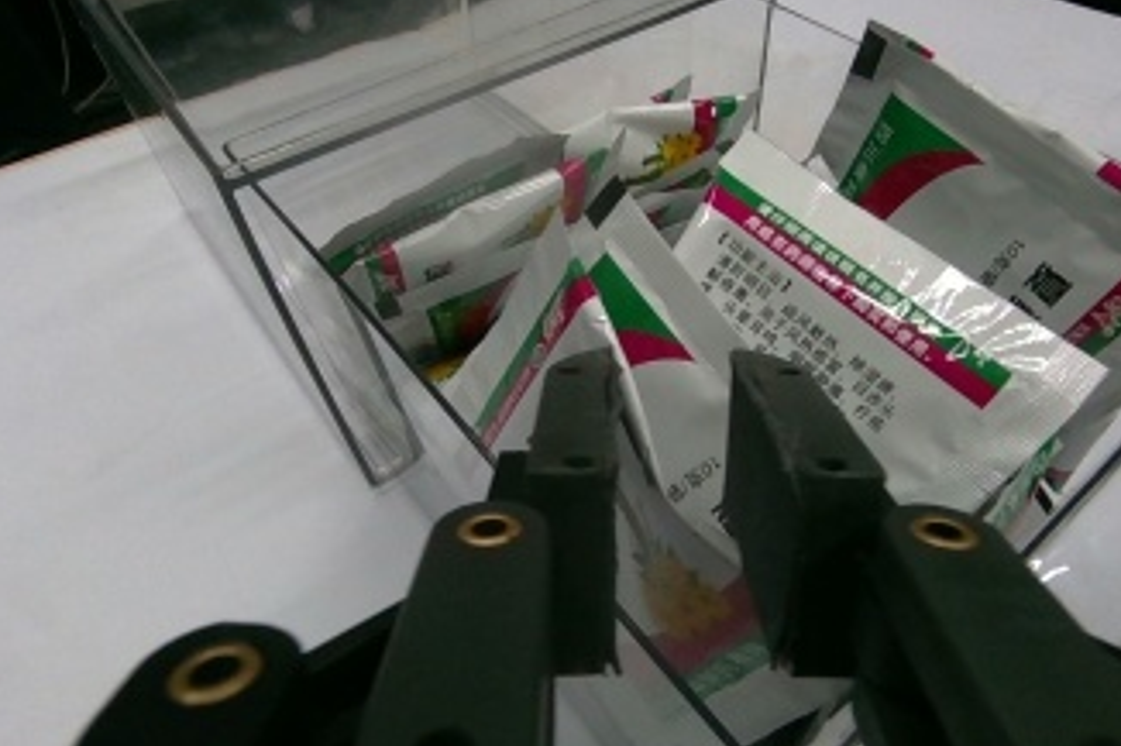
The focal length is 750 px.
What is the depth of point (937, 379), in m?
0.120
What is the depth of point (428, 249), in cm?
16.9
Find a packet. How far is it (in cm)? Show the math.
Pixel: (954, 379)
Edges: (692, 222), (1030, 453)
Span in the image = √((1030 − 692)² + (453 − 222)²) = 409 px
Real span ≈ 6.6 cm
Distance from the camera = focal length × real span / span in the image = 750 × 6.6 / 409 = 12.1 cm
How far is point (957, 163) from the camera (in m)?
0.150
